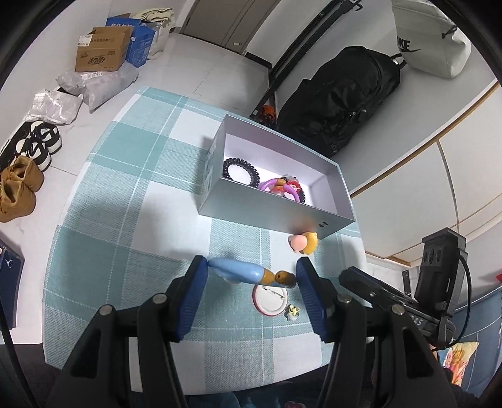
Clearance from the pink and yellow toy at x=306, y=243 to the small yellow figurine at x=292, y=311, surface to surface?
2.6 in
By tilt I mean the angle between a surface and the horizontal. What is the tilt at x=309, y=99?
87°
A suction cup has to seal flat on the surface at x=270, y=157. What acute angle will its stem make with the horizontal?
6°
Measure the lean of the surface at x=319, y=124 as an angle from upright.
2°
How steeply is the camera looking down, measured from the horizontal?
48°
